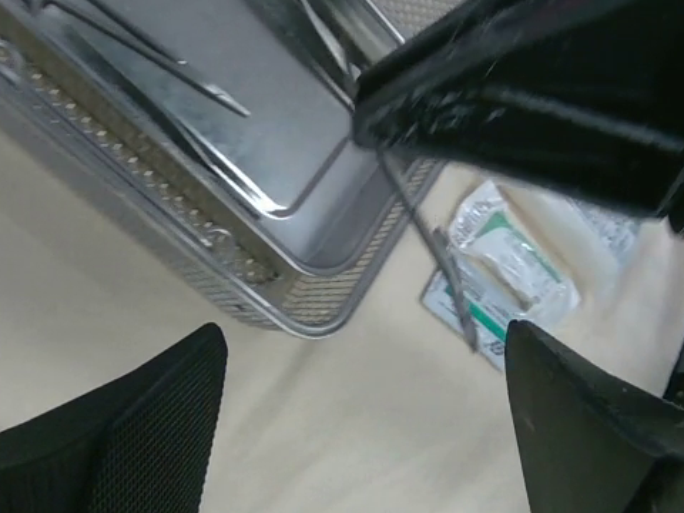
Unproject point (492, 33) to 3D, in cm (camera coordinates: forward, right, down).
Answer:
(13.0, 3.2, -4.8)

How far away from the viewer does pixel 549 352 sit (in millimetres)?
115

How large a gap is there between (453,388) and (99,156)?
0.27m

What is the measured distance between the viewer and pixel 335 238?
0.37 meters

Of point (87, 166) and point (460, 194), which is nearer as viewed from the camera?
point (87, 166)

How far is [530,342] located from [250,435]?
0.806 feet

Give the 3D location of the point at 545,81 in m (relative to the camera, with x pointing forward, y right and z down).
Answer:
(0.134, 0.045, -0.039)

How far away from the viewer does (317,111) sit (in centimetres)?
38.4

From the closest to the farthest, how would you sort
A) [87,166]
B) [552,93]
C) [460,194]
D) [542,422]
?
[542,422]
[552,93]
[87,166]
[460,194]

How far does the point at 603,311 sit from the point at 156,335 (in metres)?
0.36

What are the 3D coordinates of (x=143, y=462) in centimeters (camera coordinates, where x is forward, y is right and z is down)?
(9.5, -3.0, 3.1)

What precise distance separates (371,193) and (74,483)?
322 millimetres

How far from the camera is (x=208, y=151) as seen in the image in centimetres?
34.3

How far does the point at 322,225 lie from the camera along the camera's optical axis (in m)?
0.37

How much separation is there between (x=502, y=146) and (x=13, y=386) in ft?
0.81

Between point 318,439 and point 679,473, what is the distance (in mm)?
310

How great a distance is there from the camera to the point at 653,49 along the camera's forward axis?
12.3 centimetres

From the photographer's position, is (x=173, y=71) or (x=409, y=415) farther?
(x=409, y=415)

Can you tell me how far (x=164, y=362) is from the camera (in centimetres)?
11.5

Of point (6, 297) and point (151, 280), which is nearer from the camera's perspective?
point (6, 297)

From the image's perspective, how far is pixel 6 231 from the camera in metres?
0.29

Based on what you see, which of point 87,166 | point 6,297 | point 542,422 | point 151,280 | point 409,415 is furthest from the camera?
point 409,415

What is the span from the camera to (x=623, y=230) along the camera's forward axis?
0.47 m
